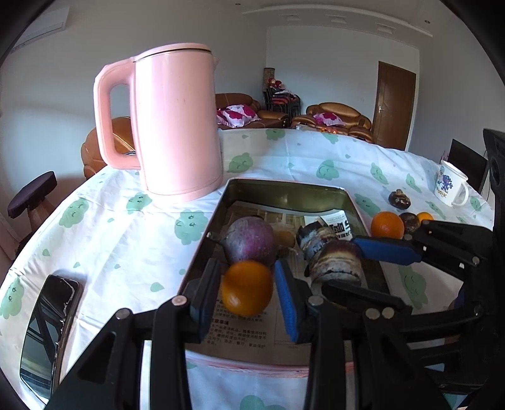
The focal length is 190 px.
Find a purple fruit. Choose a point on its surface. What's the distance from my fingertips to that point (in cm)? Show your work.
Where the fingertips would meet: pixel (246, 265), depth ≈ 13.1 cm
Purple fruit: pixel (249, 239), depth ≈ 15.1 cm
Ahead = object depth - fingertip depth = 15.1 - 13.1 = 2.0 cm
Right of the fingertips ≈ 0.2 cm
Down from the fingertips ≈ -1.6 cm
Straight-line distance = √(ahead² + right² + down²) = √(2.0² + 0.2² + (-1.6)²) = 2.6 cm
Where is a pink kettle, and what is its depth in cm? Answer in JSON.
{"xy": [176, 158], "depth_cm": 24.5}
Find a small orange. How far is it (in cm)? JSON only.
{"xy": [248, 281], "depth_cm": 11.2}
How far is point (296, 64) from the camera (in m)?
3.242
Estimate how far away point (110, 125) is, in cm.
19.7
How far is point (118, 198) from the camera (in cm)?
27.5
